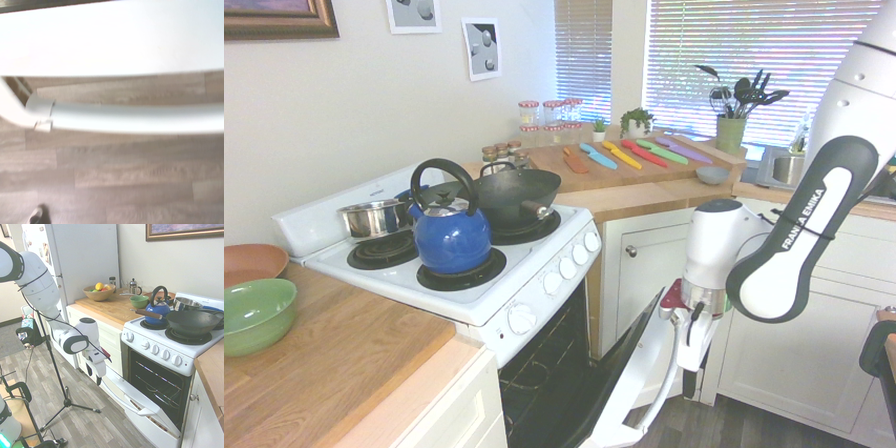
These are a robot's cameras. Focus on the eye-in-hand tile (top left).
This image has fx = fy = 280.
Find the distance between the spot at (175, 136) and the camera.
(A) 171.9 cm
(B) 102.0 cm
(B)
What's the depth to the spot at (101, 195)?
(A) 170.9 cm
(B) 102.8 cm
(B)
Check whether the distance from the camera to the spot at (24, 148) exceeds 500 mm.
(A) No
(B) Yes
(B)
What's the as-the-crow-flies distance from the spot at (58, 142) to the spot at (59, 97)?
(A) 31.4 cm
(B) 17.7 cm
(B)
